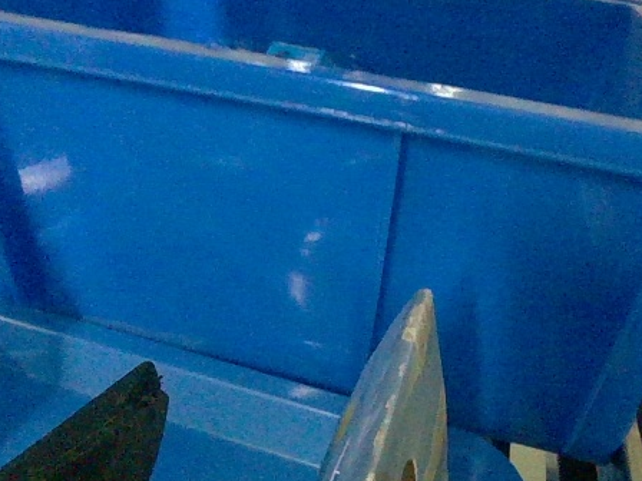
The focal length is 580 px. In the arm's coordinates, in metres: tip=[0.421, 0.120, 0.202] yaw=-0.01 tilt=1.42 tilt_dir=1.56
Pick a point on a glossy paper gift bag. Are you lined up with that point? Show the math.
Glossy paper gift bag: at (374, 470)
Spot straight below the gripper: (394, 424)
Gap right in the image ~ -0.004 m
Gap up in the image ~ -0.011 m
Image right, in the arm's axes = (cos(yaw), sin(yaw)) = (cos(-0.01), sin(-0.01)) = (1.000, -0.010)
Image up, in the arm's axes = (-sin(yaw), cos(yaw)) = (0.010, 1.000)
Move = gap right * image right + gap up * image up = -0.004 * (1.000, -0.010) + (-0.011) * (0.010, 1.000) = (-0.004, -0.011) m
Target = tip + move = (0.421, 0.120) + (-0.004, -0.011) = (0.417, 0.109) m
Distance to move = sqrt((-0.004)**2 + (-0.011)**2) = 0.012 m
Lined up (within 0.02 m)? 0.012 < 0.02, so yes
